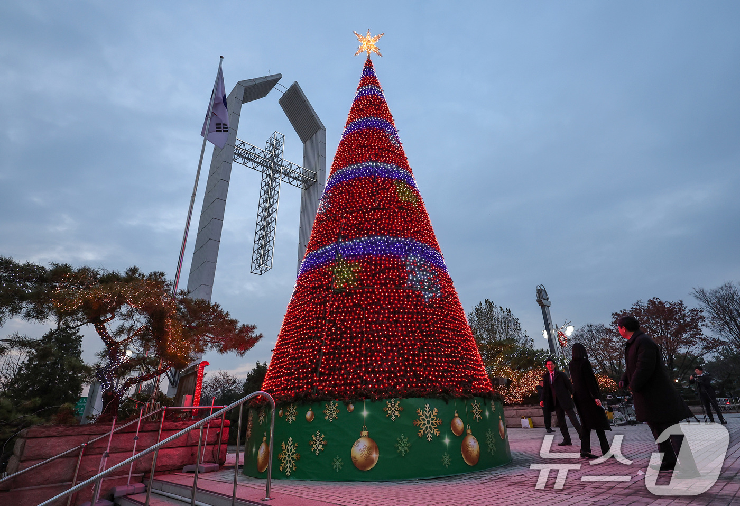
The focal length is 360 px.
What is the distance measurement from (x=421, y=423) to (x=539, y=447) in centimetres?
431

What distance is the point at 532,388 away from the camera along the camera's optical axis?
1972 centimetres

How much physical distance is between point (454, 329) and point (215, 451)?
6.27m

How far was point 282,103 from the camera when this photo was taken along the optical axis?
28906mm

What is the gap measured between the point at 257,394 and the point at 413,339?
2714 millimetres

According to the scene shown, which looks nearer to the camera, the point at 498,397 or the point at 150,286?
the point at 498,397

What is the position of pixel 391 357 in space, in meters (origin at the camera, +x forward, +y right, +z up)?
(5.70, 0.34, -1.65)

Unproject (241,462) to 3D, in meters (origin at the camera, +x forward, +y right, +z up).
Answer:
(8.65, -3.10, -5.05)

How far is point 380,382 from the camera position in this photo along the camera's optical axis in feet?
18.0

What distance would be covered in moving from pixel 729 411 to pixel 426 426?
71.3ft

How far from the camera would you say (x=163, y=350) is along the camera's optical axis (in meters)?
10.5

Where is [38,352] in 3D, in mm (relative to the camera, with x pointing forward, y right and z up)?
(9594, -8852, -2666)

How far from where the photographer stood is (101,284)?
10133 mm

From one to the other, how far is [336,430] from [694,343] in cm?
3004

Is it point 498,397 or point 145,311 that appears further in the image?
point 145,311

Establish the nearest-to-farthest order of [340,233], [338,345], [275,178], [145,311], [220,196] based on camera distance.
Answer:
[338,345] → [340,233] → [145,311] → [220,196] → [275,178]

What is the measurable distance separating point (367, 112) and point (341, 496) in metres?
7.63

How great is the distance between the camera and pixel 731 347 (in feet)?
83.5

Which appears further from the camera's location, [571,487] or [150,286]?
[150,286]

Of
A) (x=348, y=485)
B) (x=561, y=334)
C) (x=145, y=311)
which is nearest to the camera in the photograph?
(x=348, y=485)

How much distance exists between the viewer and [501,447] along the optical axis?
20.0 ft

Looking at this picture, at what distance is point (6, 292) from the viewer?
9273 millimetres

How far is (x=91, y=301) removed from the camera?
868 cm
